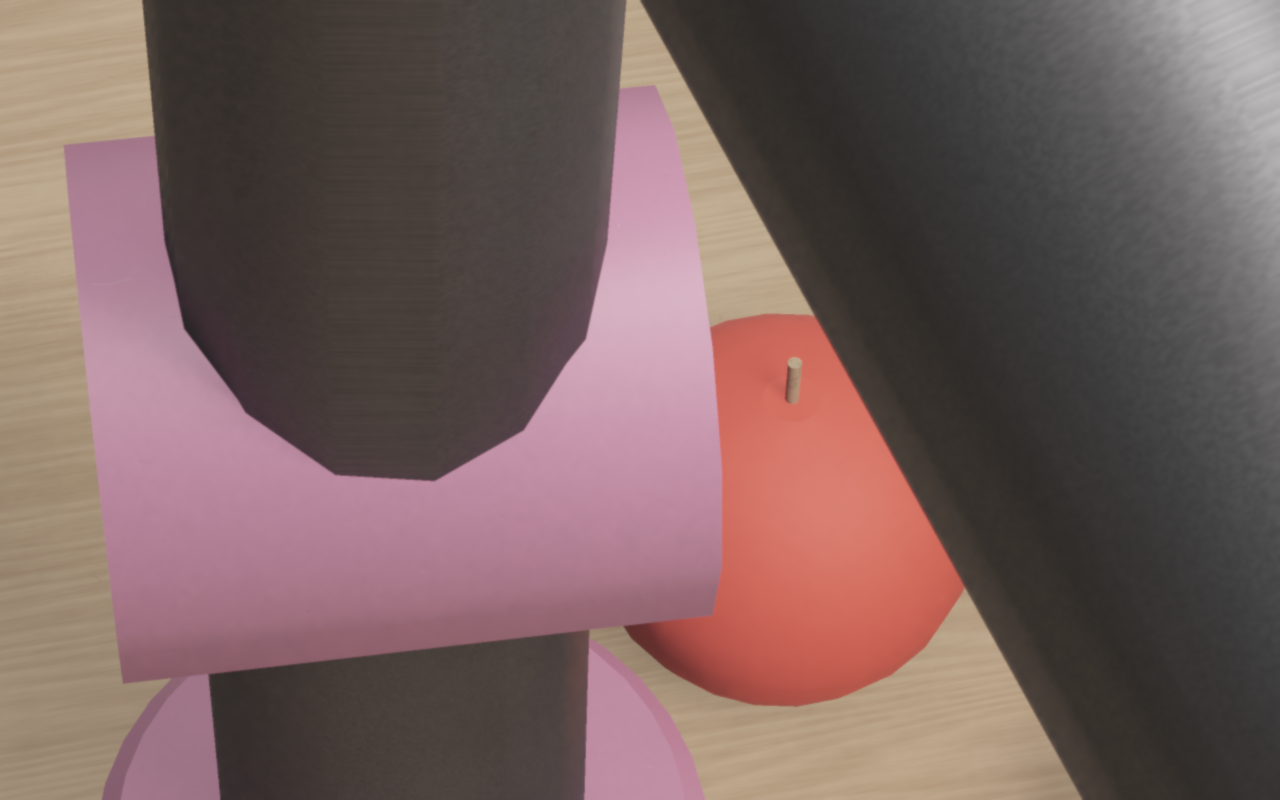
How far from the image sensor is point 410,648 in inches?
24.67

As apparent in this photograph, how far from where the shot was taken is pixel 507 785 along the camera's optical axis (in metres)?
0.68

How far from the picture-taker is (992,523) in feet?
1.13

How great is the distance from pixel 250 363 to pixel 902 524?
198mm

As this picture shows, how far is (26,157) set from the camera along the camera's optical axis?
0.87m

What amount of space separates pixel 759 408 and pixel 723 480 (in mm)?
15

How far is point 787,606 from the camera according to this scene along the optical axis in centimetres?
74.7

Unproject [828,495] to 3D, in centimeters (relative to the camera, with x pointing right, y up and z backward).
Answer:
(3.3, -1.7, -74.5)

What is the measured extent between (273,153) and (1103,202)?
8.52 inches

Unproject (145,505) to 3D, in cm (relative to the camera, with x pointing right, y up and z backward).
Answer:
(-6.9, -1.5, -59.5)

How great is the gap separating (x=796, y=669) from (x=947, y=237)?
423 millimetres

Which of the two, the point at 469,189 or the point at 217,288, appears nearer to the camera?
the point at 469,189

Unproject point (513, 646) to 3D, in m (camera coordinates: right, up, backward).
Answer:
(-0.019, -0.037, -0.648)

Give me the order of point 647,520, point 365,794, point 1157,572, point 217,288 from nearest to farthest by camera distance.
point 1157,572 → point 217,288 → point 647,520 → point 365,794

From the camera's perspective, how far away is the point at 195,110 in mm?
537

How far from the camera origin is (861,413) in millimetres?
753

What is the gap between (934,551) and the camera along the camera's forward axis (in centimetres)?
75.5

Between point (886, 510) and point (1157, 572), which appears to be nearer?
point (1157, 572)

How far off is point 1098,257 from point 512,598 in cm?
29.1

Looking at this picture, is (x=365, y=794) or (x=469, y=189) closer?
(x=469, y=189)

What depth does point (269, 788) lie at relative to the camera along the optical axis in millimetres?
680

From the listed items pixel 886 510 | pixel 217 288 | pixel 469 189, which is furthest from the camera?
pixel 886 510

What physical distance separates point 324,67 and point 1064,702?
19.1 cm
